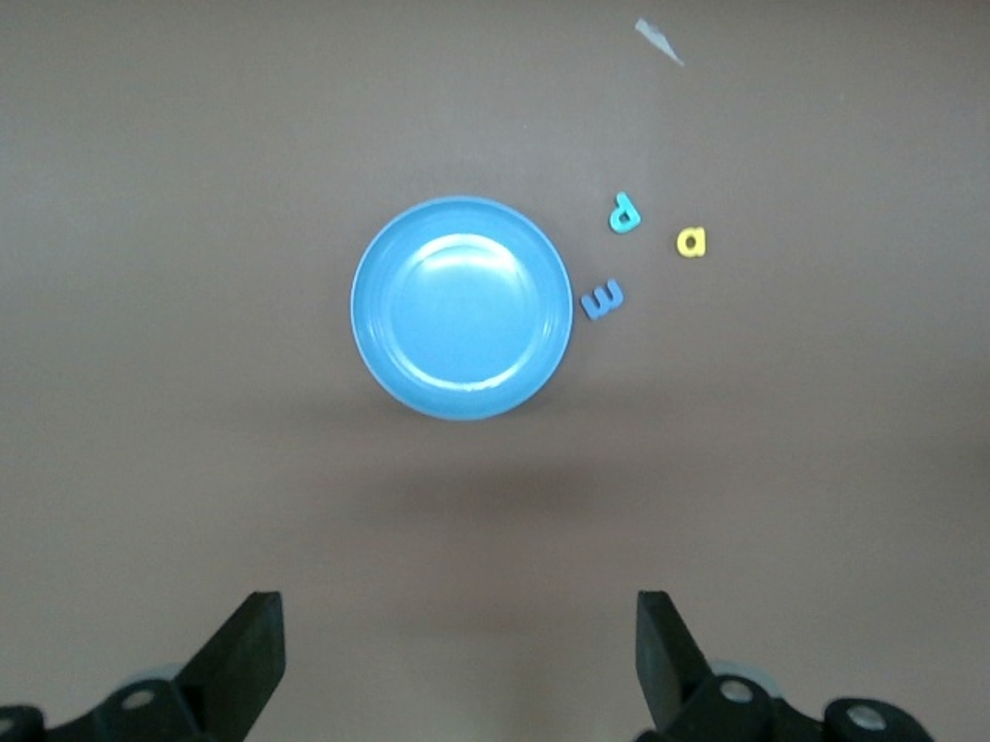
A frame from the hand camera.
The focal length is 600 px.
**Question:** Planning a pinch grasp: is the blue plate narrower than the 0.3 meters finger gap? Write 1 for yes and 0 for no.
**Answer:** 1

